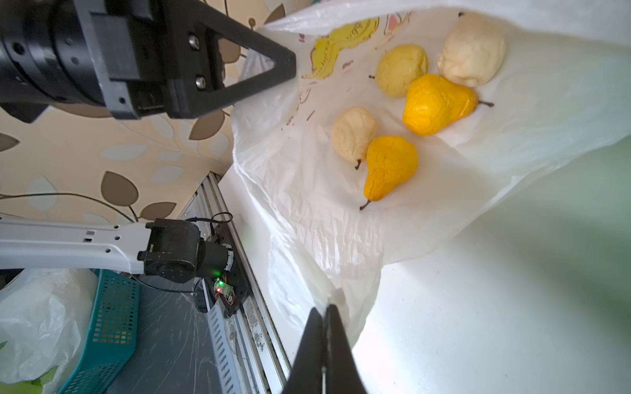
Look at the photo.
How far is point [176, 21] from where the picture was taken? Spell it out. Fourteen centimetres
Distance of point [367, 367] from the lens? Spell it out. Twenty-five centimetres
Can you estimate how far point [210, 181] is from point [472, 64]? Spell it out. Sixty-four centimetres
